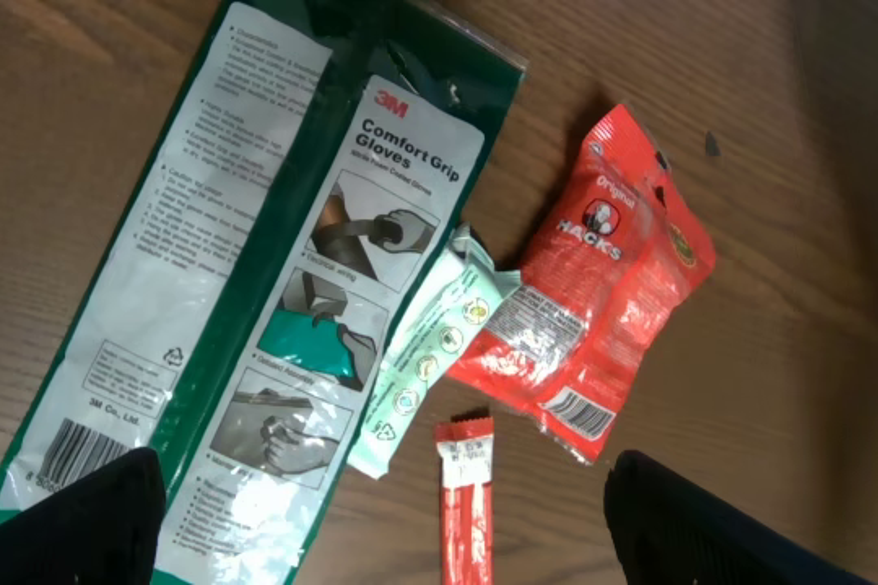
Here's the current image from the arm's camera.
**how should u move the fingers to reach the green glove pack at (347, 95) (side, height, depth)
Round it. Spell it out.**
Left by one inch / up by two inches / forward by seven inches

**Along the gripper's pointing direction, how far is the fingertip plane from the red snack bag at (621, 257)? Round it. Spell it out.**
Seven inches

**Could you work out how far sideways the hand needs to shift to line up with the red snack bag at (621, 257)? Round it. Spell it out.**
Right by five inches

